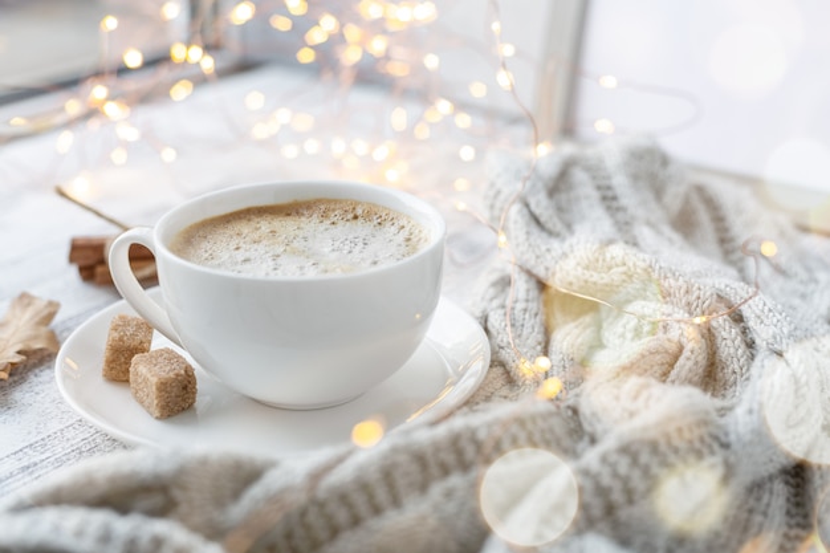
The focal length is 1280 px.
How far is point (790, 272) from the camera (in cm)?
56.1
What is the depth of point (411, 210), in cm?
45.7
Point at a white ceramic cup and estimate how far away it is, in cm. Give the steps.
Position in the image: (289, 310)
Edge pixels: (117, 287), (432, 313)
Size in the image = sqrt((432 - 117)^2 + (313 - 287)^2) = 316 px
Real size: about 10.2 cm
Depth = focal length * real size / size in the image = 1280 * 10.2 / 316 = 41.3 cm
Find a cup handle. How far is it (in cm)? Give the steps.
Position in the image: (133, 283)
Edge pixels: (119, 235), (180, 346)
Size in the image = sqrt((180 - 119)^2 + (346 - 235)^2) = 127 px
Real size: about 4.4 cm
Depth = focal length * real size / size in the image = 1280 * 4.4 / 127 = 44.3 cm
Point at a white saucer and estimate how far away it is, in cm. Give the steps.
Position in the image: (263, 423)
Edge pixels: (72, 403), (481, 379)
Size in the image = sqrt((481 - 72)^2 + (403 - 379)^2) = 410 px
Real size: about 13.9 cm
Depth = focal length * real size / size in the image = 1280 * 13.9 / 410 = 43.4 cm
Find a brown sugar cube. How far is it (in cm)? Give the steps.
Position in the image: (162, 382)
Edge pixels: (138, 354), (184, 409)
Size in the image = sqrt((184 - 138)^2 + (409 - 354)^2) = 72 px
Real size: about 2.4 cm
Depth = focal length * real size / size in the image = 1280 * 2.4 / 72 = 42.7 cm
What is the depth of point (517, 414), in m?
0.40
